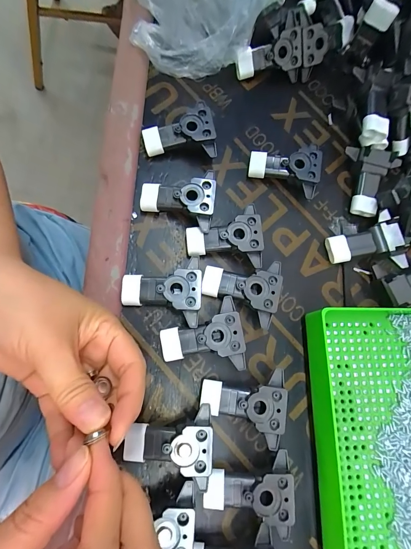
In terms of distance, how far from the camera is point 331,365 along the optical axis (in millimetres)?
240

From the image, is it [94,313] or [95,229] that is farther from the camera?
[95,229]

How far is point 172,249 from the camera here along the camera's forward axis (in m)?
0.255

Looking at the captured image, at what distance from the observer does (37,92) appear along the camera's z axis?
106.3cm

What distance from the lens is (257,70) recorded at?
0.300 metres

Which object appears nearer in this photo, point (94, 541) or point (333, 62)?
point (94, 541)

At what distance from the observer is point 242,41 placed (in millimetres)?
276

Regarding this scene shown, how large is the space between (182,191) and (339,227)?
16.2 cm

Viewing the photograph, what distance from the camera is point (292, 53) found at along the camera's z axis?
0.291 meters

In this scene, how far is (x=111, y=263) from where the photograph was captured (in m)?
0.235

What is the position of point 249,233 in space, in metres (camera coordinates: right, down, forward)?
(0.038, -0.035, 0.242)

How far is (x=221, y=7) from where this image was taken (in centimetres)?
26.8

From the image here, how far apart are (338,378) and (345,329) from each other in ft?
0.141

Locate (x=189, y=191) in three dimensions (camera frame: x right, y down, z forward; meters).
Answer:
(-0.014, -0.072, 0.242)

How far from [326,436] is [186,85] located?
0.354 m

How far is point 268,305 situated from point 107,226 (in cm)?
15.2

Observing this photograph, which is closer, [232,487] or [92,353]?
[92,353]

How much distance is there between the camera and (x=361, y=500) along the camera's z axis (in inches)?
8.68

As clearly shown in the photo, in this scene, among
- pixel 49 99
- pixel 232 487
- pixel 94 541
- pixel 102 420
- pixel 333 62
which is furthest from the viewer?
pixel 49 99

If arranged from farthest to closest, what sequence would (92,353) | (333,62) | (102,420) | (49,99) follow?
(49,99), (333,62), (92,353), (102,420)

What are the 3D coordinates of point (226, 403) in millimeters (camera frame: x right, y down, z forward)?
(16, 102, 220)

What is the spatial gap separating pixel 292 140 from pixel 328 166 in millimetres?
47

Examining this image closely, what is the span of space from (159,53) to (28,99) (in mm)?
1164
